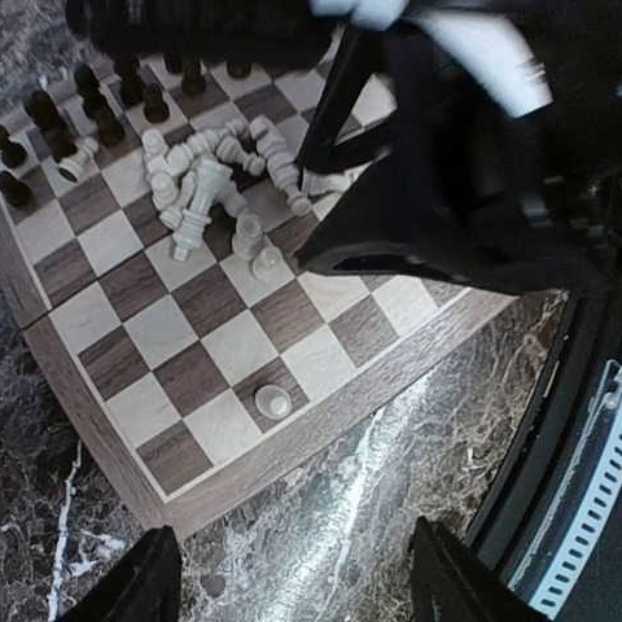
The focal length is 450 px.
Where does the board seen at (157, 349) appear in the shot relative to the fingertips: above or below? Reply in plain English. In the shot, the board seen at (157, 349) is above the fingertips.
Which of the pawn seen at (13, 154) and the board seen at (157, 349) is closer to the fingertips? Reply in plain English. It's the board.
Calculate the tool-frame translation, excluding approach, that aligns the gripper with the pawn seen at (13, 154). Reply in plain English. Move the gripper 0.169 m left and 0.084 m up.
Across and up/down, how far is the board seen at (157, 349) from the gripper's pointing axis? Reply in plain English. It's 0.070 m left and 0.022 m down.
